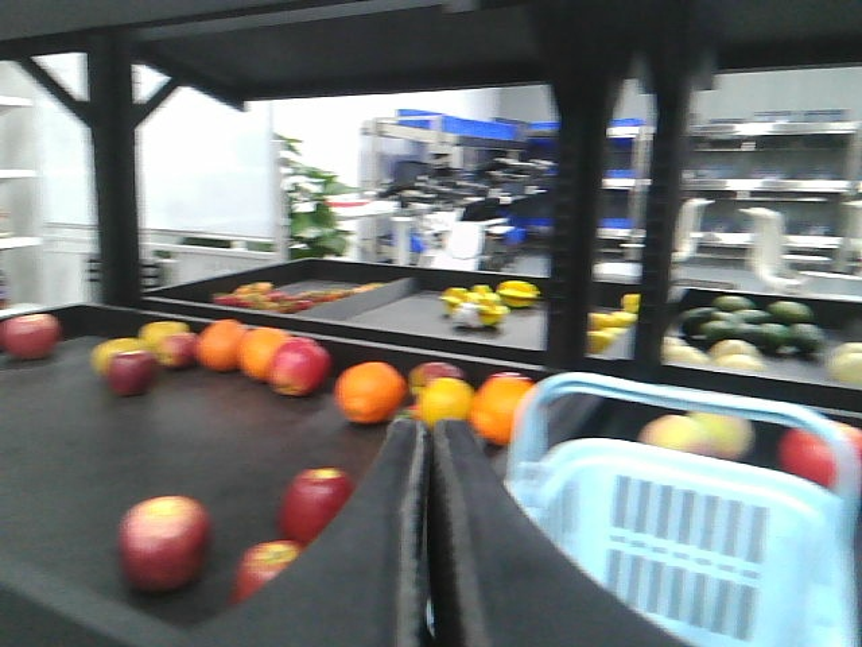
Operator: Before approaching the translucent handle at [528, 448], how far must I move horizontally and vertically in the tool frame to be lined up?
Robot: Right by 7.0 centimeters; down by 17.7 centimeters.
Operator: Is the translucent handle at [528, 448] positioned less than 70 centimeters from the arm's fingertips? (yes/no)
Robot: Yes.
